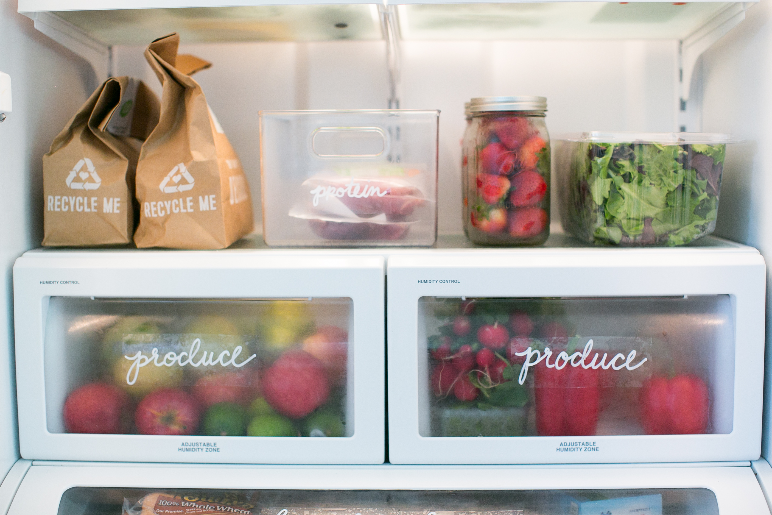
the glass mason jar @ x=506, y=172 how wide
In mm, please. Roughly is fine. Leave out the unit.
100
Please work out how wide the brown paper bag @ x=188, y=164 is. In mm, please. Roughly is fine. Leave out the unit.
117
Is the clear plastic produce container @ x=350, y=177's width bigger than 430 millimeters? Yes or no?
No.
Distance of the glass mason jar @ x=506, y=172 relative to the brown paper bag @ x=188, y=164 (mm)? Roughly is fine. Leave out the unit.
364
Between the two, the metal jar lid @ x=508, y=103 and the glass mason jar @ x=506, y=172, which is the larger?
glass mason jar
